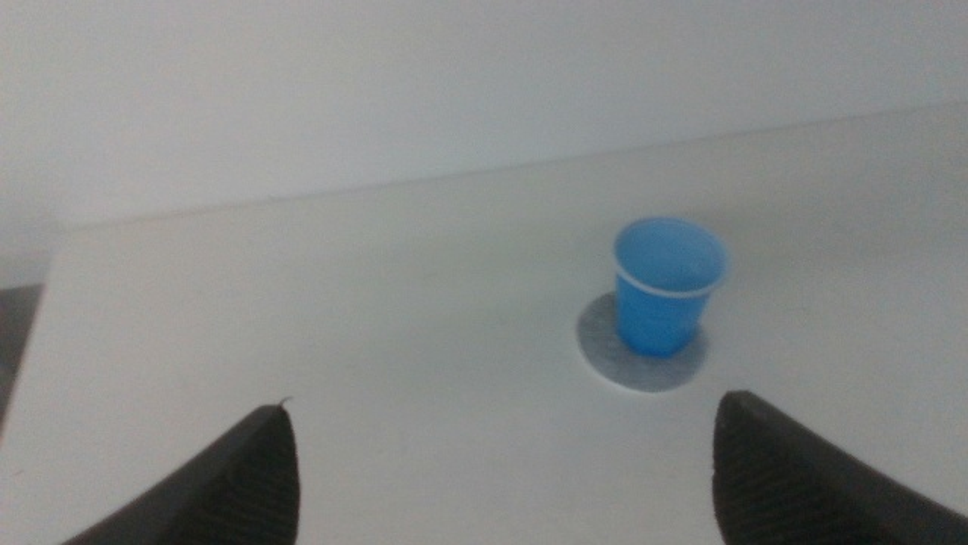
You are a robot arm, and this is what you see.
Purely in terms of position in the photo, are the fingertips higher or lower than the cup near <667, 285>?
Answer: Lower
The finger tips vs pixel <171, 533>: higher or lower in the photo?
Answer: Higher
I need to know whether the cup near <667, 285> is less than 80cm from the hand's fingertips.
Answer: Yep
